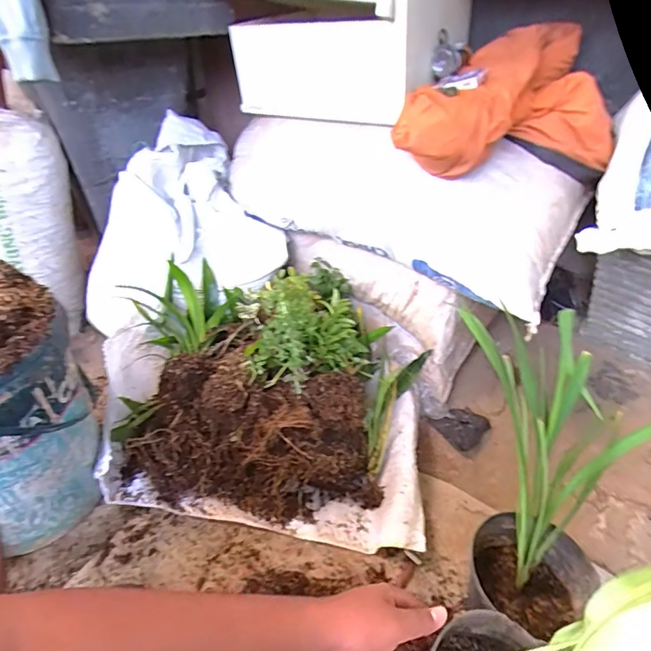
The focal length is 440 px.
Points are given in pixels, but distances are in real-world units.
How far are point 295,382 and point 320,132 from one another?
61.6 centimetres

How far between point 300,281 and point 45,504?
0.574 m

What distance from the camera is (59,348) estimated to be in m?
0.641

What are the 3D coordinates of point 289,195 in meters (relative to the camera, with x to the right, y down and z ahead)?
(-0.100, -0.359, 1.212)

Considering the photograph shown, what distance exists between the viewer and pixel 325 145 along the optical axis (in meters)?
1.068

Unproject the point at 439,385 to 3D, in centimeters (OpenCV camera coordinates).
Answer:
(27.9, 14.6, 107.1)

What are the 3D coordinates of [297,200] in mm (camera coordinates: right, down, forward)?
(-77, -350, 1221)

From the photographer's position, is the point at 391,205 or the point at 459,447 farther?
the point at 391,205

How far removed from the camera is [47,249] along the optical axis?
108.2cm

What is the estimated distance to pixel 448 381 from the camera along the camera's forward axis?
3.559 feet

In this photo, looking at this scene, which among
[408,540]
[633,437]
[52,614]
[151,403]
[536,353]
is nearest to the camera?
[52,614]

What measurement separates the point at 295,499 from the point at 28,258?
2.863 feet

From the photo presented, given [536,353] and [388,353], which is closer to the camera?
[536,353]

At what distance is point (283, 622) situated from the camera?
1.217 ft

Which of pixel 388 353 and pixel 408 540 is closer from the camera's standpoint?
pixel 408 540

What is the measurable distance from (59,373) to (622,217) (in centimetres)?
100.1

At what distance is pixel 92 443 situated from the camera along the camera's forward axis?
31.83 inches

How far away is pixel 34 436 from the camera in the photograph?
0.639 m

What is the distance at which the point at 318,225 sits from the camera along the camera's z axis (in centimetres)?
126.1

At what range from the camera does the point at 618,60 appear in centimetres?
94.2

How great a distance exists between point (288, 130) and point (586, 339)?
1.041 meters

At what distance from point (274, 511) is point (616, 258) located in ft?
3.401

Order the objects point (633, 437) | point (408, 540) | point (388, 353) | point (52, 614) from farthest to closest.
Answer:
point (388, 353)
point (408, 540)
point (633, 437)
point (52, 614)
